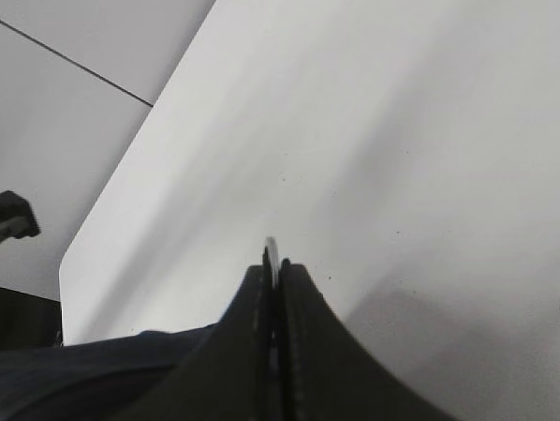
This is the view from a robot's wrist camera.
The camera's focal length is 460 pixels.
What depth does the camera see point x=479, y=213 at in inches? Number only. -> 10.3
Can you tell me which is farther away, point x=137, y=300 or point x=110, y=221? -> point x=110, y=221
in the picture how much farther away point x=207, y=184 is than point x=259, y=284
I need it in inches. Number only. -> 17.2
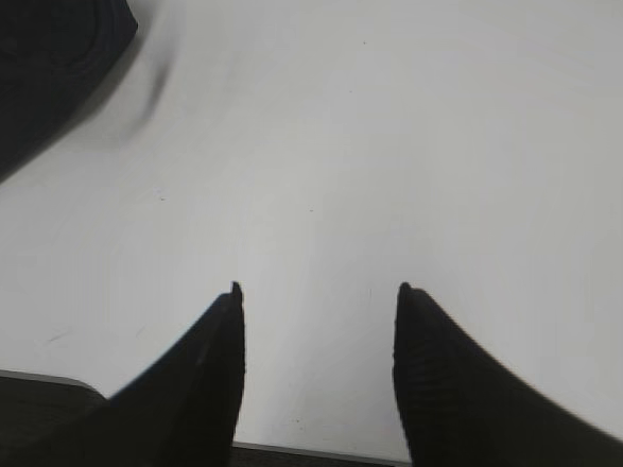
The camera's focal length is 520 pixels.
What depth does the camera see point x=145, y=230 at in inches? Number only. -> 15.3
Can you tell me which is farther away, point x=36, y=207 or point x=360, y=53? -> point x=360, y=53
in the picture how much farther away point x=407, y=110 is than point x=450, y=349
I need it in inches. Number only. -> 14.6
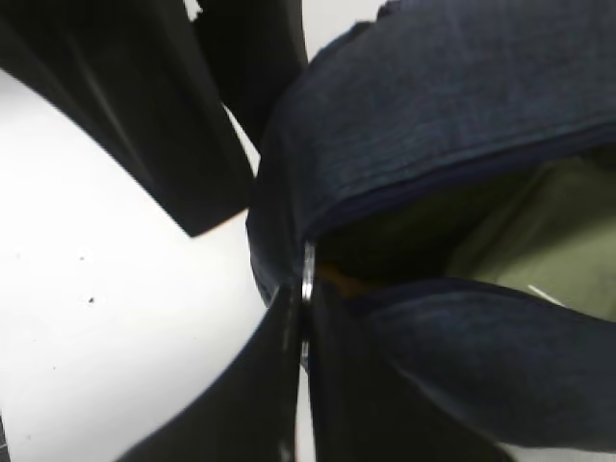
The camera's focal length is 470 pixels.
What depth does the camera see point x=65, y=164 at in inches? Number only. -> 15.3
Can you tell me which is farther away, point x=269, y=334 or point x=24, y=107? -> point x=24, y=107
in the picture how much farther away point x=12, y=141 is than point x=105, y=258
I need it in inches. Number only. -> 2.6
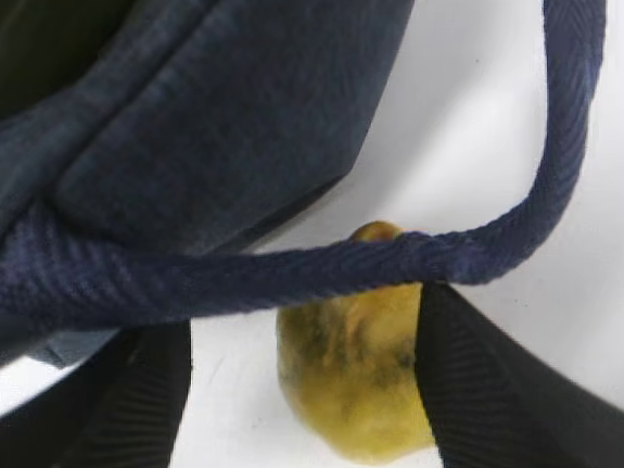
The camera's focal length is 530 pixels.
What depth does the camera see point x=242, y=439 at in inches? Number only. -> 8.8
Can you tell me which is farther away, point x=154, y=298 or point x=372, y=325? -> point x=372, y=325
